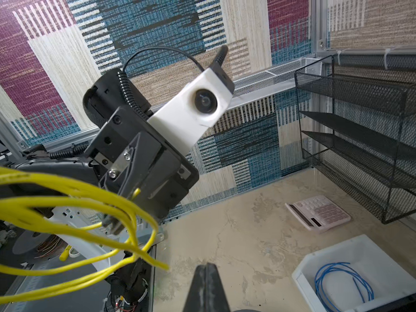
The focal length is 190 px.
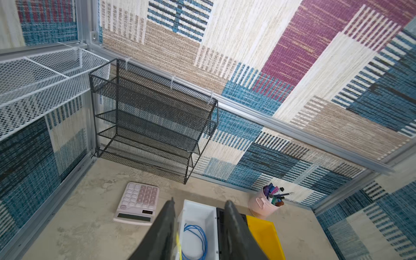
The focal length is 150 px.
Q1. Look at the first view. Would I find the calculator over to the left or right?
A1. right

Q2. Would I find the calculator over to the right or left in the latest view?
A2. left

